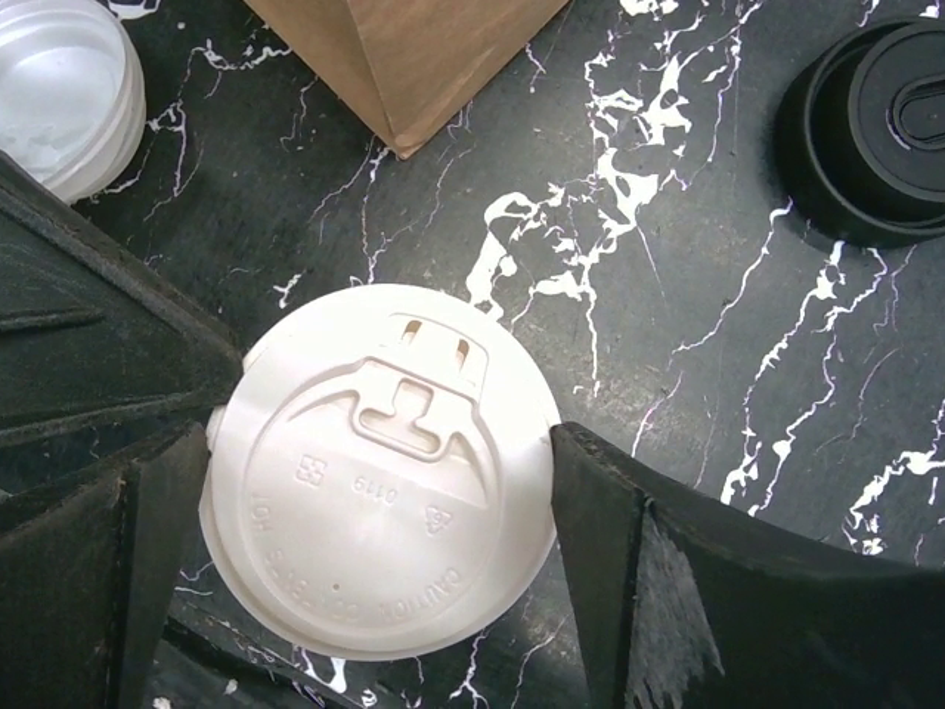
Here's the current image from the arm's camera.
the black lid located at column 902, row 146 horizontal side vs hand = right
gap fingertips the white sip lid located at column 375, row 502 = 0.6 in
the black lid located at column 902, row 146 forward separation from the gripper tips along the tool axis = 5.1 in
